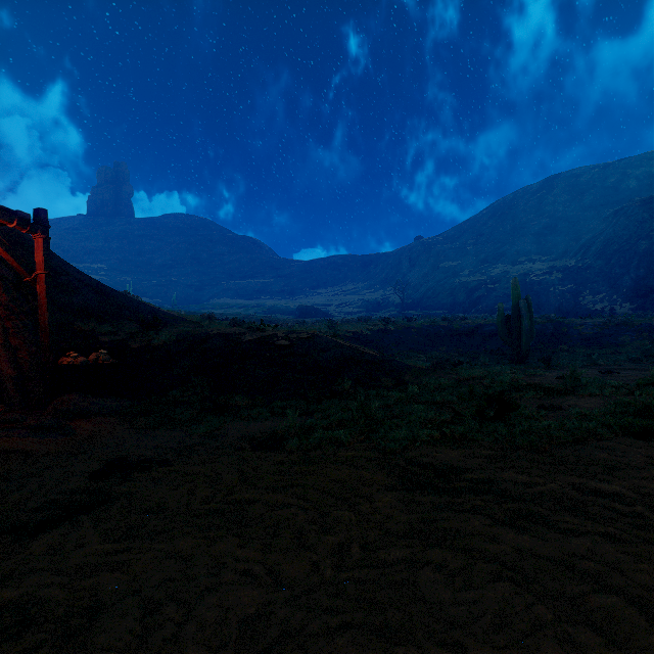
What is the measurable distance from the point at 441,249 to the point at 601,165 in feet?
125

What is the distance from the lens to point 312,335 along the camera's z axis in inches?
435

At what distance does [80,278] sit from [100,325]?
2.88 meters

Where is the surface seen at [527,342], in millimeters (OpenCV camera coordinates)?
(9110, 719, 14836)

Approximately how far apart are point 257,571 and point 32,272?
942cm

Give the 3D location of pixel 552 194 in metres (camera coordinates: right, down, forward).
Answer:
(49.44, -29.04, 71.75)

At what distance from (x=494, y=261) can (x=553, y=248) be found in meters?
9.58

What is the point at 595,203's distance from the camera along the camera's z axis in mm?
61562

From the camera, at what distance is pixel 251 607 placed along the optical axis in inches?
57.4

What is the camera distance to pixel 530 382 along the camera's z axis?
807cm

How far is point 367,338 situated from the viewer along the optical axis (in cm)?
2111

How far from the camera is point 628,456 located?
306cm

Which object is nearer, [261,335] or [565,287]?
[261,335]

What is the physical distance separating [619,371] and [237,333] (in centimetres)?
1223

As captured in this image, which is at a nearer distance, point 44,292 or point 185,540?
point 185,540

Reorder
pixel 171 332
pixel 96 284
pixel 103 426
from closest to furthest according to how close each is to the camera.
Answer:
pixel 103 426, pixel 171 332, pixel 96 284

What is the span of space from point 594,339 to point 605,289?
24.7 metres

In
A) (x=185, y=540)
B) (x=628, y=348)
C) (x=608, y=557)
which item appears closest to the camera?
(x=608, y=557)

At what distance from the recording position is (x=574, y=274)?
144ft

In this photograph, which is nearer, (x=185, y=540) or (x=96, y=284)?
(x=185, y=540)

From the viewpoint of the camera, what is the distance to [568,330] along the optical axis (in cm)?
2186

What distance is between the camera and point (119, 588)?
165 centimetres

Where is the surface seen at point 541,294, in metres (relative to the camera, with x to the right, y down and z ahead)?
(27.93, -4.20, 42.66)
